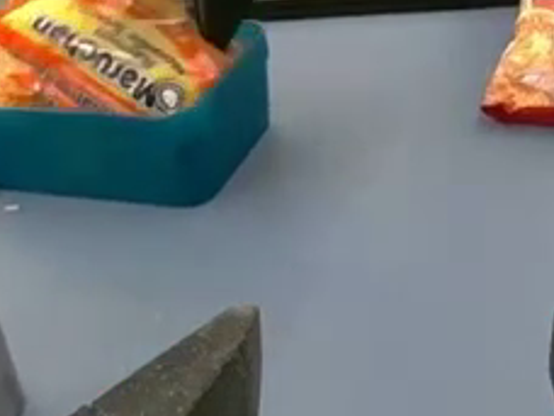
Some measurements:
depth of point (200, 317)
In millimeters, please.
394

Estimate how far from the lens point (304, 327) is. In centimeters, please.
37.3

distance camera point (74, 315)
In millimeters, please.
414

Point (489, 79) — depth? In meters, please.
0.528

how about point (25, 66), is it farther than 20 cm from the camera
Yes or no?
Yes.

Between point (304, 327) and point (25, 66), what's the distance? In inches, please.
8.8

